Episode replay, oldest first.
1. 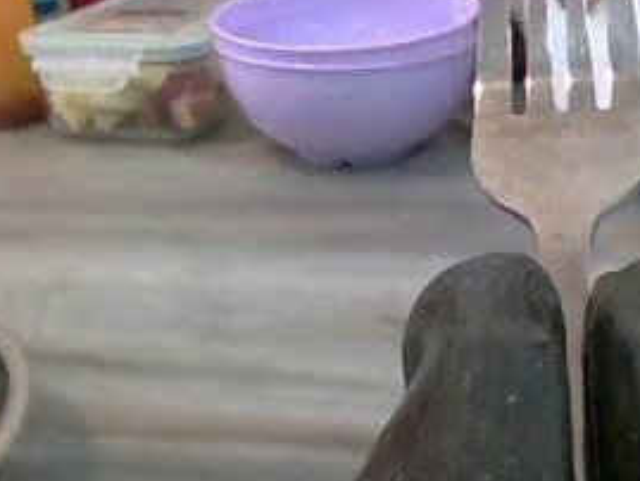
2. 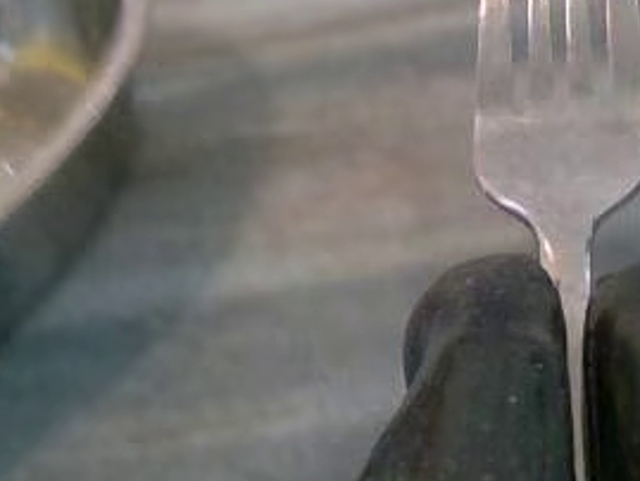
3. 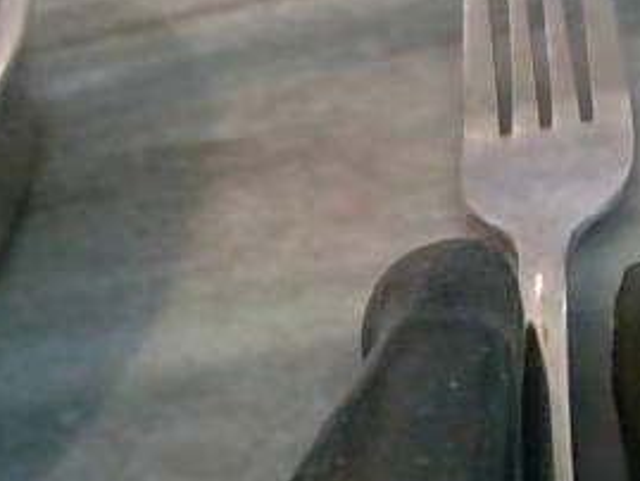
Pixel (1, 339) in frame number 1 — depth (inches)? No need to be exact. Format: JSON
{"answer_in": 12}

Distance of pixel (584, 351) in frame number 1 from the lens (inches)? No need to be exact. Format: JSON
{"answer_in": 4}

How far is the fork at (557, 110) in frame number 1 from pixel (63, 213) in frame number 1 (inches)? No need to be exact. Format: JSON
{"answer_in": 15}

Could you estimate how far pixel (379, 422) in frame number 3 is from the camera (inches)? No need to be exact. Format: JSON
{"answer_in": 3}

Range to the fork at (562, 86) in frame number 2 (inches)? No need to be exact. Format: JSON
{"answer_in": 5}

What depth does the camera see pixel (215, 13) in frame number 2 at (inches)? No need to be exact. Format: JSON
{"answer_in": 9}

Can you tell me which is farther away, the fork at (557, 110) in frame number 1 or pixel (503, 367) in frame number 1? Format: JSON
{"answer": "fork at (557, 110) in frame number 1"}

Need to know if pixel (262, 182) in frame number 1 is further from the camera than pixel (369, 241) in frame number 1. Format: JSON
{"answer": true}

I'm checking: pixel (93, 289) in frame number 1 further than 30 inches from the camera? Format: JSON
{"answer": false}

